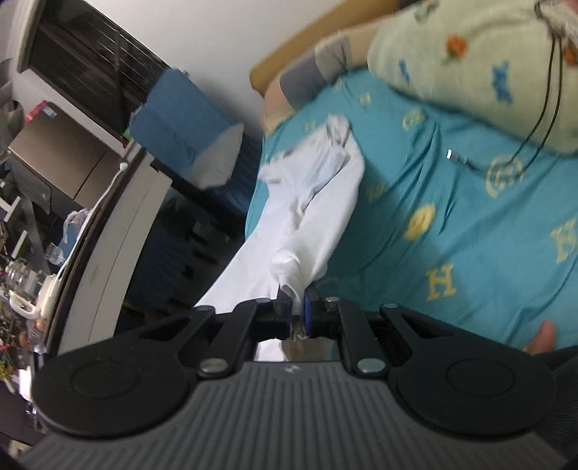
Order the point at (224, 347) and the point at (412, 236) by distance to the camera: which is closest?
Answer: point at (224, 347)
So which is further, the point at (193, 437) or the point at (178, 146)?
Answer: point at (178, 146)
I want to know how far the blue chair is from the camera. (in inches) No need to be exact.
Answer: 53
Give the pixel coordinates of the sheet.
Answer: (470, 224)
